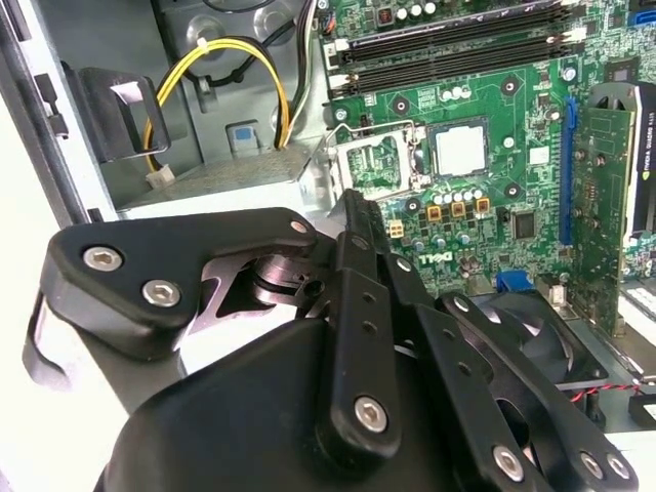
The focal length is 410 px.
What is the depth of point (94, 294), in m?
0.066
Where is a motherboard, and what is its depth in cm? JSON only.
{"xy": [465, 103], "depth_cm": 28.4}
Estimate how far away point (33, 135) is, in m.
0.156
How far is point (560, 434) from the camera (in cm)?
8.4
